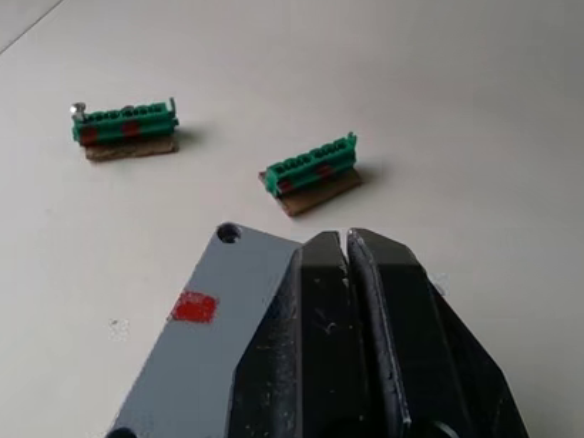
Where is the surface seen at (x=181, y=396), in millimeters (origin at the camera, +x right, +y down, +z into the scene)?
(-27, 44, 140)

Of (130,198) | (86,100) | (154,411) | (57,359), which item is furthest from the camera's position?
(86,100)

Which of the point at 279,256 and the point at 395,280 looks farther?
the point at 279,256

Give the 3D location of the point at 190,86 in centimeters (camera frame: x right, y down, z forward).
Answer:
(-5.7, -7.4, 30.9)

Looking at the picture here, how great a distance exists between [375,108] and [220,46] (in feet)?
0.336

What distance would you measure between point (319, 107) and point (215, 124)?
59 mm

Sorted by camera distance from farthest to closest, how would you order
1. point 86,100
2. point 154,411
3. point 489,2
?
1. point 489,2
2. point 86,100
3. point 154,411

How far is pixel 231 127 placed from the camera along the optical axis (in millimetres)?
291

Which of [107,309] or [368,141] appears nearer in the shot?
[107,309]

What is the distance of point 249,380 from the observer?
0.065 metres

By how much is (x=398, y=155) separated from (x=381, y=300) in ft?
0.747

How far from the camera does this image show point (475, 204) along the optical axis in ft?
0.900

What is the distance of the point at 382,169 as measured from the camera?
28.3 centimetres

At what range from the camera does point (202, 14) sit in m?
0.355

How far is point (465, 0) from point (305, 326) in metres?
0.397

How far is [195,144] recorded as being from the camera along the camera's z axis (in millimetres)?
281

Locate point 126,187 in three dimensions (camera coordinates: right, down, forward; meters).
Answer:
(-0.077, -0.015, 0.258)

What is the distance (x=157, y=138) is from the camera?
277mm

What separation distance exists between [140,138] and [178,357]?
155 mm

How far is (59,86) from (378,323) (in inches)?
11.01

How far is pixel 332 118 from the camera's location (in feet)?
0.997

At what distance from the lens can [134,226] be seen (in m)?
0.244

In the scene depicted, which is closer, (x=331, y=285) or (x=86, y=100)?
(x=331, y=285)
